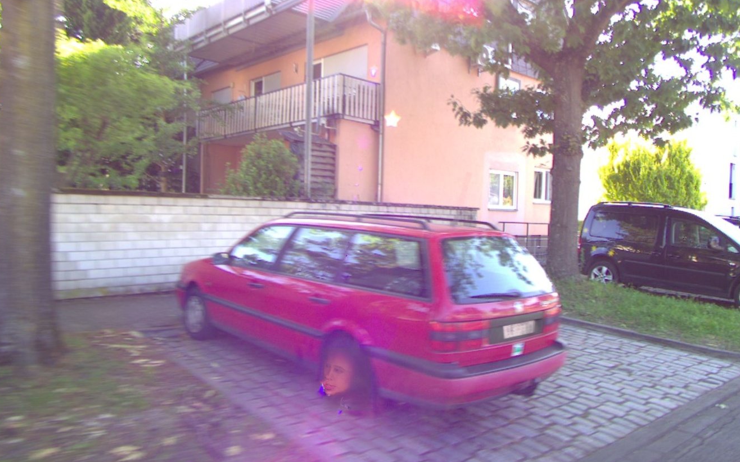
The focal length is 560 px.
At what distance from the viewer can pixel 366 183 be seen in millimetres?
15219

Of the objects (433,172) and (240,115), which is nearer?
(433,172)

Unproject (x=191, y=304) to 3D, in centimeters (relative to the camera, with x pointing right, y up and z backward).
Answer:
(-201, -79, -620)

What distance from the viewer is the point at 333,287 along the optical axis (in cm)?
439

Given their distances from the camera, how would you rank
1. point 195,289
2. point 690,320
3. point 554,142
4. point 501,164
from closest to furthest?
1. point 195,289
2. point 690,320
3. point 554,142
4. point 501,164

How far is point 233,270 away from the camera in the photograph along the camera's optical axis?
5.52 m

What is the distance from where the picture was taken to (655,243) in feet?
36.8

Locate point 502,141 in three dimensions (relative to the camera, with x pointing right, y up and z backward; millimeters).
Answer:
(4494, 2912, -19132)

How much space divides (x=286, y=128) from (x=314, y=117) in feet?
6.75

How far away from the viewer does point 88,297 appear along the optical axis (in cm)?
752

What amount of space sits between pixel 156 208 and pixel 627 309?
7138mm

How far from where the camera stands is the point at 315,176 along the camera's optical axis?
1414cm

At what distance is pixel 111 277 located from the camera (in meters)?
7.73

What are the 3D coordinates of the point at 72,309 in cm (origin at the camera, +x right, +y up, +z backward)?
(-365, -93, -671)

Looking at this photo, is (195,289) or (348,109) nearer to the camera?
(195,289)

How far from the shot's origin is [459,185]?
694 inches

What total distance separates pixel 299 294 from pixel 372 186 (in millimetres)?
10890

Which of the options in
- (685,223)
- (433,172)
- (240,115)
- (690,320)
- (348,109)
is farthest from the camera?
(240,115)

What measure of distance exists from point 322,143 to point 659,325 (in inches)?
355

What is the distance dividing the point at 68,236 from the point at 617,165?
21.5m

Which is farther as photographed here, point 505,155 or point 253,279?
point 505,155

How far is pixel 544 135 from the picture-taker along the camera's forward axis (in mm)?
11502

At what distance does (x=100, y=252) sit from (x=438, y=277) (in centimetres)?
571
